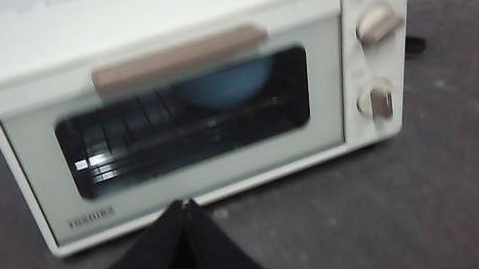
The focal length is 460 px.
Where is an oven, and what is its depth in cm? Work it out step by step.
Pixel: (197, 80)
Edges: (1, 147), (404, 0)
Size in pixels = √((404 − 1)² + (147 − 0)²) = 429 px
Actual size ≈ 35.3 cm
Distance = focal length × actual size / size in pixels = 460 × 35.3 / 429 = 37.9 cm
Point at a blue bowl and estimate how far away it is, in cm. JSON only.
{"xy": [226, 85], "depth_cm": 40.4}
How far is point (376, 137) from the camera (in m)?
0.472
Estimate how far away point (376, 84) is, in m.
0.432
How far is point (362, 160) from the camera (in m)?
0.498
